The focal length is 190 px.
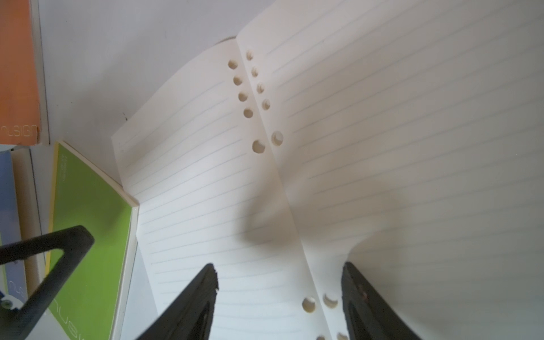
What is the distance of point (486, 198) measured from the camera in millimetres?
79

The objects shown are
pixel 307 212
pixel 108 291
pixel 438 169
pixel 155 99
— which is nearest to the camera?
pixel 438 169

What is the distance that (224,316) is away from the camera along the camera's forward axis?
13.4 cm

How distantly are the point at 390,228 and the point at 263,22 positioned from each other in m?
0.124

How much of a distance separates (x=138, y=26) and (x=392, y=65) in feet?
0.602

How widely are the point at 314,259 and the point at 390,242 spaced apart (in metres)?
0.040

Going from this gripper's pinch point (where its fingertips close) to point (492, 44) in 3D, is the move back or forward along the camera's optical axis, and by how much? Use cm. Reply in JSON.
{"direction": "back", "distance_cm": 2.1}

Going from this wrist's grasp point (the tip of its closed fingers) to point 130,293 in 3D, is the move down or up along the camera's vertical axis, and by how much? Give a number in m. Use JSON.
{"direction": "down", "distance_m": 0.055}

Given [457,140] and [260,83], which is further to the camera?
[260,83]

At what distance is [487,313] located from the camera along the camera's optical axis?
8.1cm

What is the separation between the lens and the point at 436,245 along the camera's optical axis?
0.087m

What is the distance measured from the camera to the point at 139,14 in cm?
15.0

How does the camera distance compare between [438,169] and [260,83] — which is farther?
[260,83]

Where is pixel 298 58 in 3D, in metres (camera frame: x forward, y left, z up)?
(0.103, -0.014, 0.055)

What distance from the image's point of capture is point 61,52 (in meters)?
0.195

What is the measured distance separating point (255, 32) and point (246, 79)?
0.025 meters

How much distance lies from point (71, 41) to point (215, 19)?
17.6 centimetres

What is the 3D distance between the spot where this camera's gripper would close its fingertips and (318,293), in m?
0.032

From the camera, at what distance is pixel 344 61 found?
94 millimetres

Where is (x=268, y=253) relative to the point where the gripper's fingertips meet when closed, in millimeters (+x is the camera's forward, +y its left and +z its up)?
(24, 3, 1)

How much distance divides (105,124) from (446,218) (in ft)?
0.831

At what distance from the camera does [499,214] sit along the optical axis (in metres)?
0.078

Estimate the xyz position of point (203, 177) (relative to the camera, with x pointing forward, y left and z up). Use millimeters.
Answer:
(131, 48, -6)

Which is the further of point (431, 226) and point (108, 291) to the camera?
point (108, 291)

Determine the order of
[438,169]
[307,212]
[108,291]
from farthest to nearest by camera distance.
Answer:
[108,291] > [307,212] > [438,169]

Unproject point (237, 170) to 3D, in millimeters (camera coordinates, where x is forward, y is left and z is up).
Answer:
(121, 23, -1)

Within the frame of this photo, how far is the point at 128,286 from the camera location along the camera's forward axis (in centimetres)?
17.6
